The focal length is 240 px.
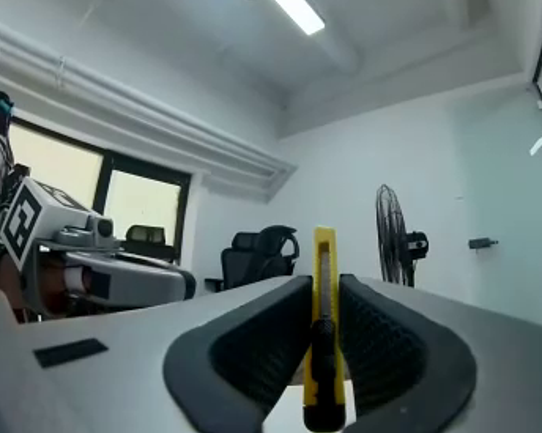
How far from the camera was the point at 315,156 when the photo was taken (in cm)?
280.0

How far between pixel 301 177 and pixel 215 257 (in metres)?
1.382

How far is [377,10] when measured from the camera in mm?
1736

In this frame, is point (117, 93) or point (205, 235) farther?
point (205, 235)

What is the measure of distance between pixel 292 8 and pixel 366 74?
143.2 centimetres

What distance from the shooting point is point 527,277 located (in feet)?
3.916

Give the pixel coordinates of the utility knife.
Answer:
[322,334]

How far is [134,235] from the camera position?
2.060m

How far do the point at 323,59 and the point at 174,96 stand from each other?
6.206 feet

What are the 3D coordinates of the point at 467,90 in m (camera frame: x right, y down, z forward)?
(1.827, -1.130, 1.531)

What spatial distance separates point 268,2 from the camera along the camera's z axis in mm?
1836

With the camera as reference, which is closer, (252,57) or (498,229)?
(498,229)

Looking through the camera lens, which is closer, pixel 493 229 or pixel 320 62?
pixel 493 229

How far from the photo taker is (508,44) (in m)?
1.189

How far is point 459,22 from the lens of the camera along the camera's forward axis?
147.8 cm

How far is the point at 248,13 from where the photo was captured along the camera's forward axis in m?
1.999

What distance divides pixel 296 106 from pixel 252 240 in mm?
2067

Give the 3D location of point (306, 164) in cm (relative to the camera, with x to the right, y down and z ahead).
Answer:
(43.0, -63.9, 289.0)
